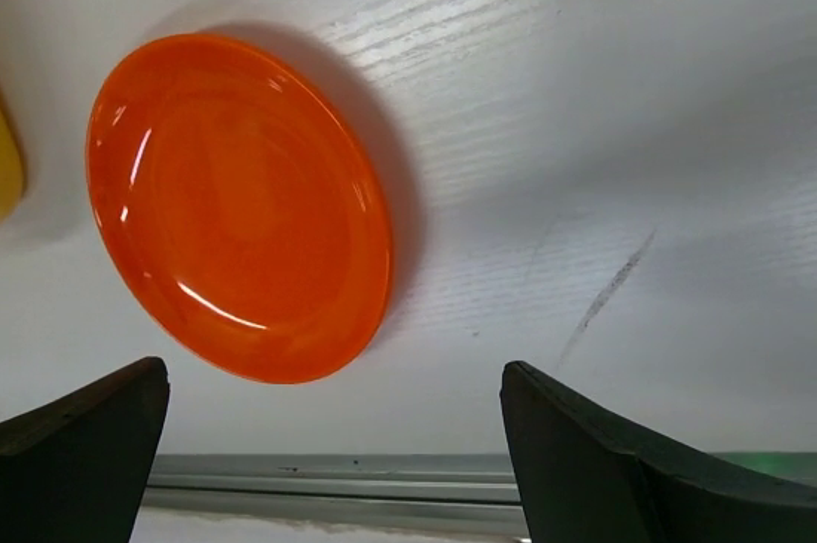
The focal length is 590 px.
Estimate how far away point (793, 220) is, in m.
0.162
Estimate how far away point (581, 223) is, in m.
0.190
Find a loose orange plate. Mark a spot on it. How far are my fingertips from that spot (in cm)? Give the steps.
Where the fingertips would meet: at (331, 372), depth ≈ 14.9 cm
Loose orange plate: at (238, 205), depth ≈ 24.3 cm
Forward = object depth − fingertip depth = 24.3 − 14.9 = 9.4 cm
Right of the fingertips ≈ -4.3 cm
Down from the fingertips ≈ -5.7 cm
Straight-line distance = √(forward² + right² + down²) = √(9.4² + (-4.3)² + (-5.7)²) = 11.8 cm
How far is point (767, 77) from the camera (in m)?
0.151
